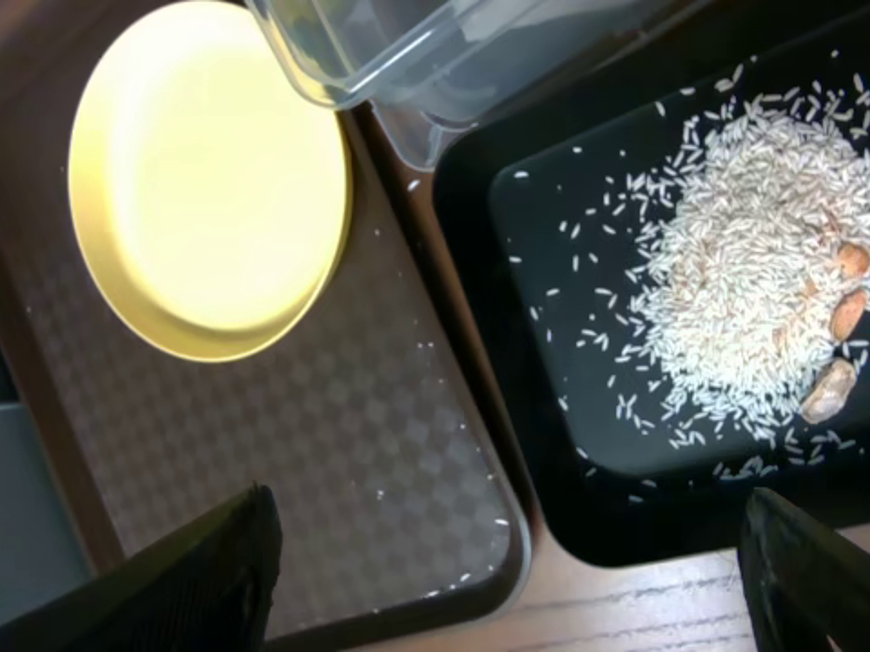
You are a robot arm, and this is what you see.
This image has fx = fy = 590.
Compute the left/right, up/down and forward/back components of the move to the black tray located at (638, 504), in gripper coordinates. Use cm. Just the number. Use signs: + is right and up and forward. 6.2, -11.6, 13.9
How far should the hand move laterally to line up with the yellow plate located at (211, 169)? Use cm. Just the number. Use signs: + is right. -16.2
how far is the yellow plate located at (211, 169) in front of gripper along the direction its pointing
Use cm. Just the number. 25.5
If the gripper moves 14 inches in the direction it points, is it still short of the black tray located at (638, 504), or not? No.
